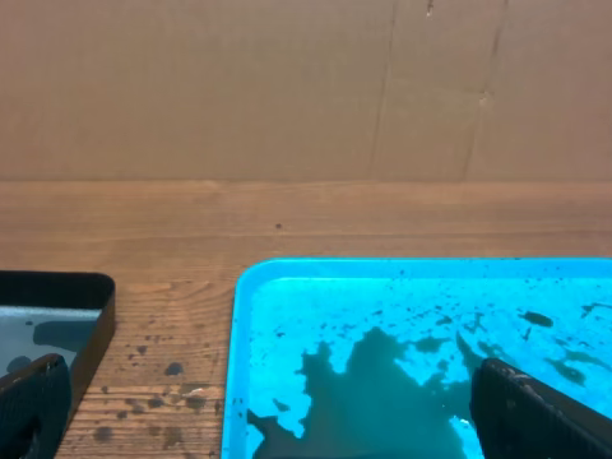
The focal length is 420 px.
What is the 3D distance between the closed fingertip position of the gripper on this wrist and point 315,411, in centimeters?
20.0

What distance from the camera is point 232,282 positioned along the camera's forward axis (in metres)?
0.394

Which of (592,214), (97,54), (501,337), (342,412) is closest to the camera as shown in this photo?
(342,412)

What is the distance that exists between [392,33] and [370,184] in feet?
0.659

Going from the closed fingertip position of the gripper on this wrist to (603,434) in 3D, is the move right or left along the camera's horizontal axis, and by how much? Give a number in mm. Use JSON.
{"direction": "right", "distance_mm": 53}

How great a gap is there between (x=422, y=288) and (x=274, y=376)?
0.572 feet

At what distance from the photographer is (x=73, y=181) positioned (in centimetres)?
58.4

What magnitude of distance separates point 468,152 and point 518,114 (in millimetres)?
80

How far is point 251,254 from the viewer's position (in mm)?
439

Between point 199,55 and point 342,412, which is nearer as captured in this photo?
point 342,412

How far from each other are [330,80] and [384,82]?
2.82 inches

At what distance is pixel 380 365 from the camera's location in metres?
0.313

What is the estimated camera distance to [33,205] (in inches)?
20.03

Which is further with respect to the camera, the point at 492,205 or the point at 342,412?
the point at 492,205

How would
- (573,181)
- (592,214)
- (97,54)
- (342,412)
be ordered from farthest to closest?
1. (573,181)
2. (592,214)
3. (97,54)
4. (342,412)

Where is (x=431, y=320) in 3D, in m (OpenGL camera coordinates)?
(0.106, -0.077, -0.360)

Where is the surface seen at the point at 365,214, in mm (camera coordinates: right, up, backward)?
(74, 18, -532)

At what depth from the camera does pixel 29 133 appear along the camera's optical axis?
21.59 inches

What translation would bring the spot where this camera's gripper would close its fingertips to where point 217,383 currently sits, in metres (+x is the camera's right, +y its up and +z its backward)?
(-0.055, -0.077, -0.198)

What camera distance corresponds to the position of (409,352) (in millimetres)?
327

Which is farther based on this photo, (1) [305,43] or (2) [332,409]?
(1) [305,43]

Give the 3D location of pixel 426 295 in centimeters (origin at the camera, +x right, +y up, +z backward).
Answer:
(11.0, -6.1, -39.2)

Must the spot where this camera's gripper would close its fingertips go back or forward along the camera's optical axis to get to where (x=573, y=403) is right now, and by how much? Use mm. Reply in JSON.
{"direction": "back", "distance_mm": 20}

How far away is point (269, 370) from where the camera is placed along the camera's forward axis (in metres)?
0.302

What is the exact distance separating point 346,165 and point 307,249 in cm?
20.4

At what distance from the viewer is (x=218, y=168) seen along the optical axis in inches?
23.58

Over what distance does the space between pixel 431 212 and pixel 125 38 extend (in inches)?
17.60
